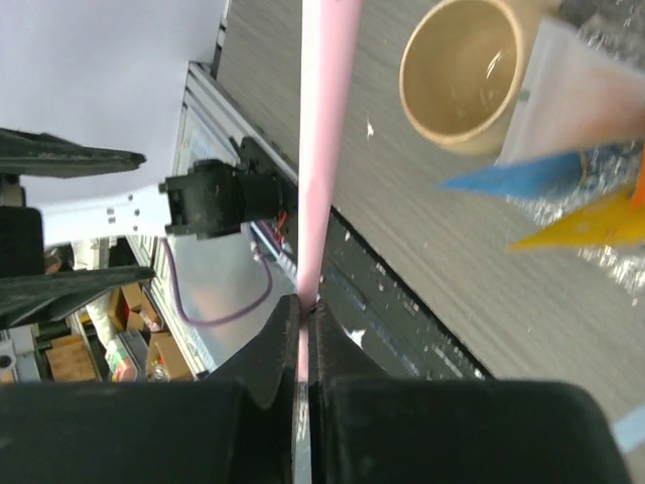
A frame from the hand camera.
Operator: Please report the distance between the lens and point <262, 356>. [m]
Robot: 0.088 m
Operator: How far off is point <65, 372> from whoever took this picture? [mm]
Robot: 3545 mm
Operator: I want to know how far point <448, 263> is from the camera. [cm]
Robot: 39.9 cm
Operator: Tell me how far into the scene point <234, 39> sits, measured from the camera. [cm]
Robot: 61.2 cm
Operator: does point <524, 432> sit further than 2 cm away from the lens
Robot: Yes
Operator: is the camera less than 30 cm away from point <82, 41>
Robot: No
